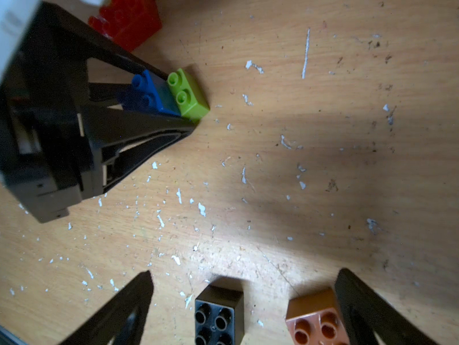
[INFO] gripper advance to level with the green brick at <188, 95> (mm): 89
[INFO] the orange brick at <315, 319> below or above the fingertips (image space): below
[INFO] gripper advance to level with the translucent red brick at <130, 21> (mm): 140
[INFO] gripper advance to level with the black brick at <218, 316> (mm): 13
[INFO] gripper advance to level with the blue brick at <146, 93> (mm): 87
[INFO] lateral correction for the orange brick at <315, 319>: right
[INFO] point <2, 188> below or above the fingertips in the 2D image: above
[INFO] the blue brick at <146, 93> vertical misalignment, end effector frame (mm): up: 72
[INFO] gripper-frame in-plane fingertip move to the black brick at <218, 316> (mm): left: 14; down: 52
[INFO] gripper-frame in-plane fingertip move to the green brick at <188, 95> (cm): left: 4; up: 7
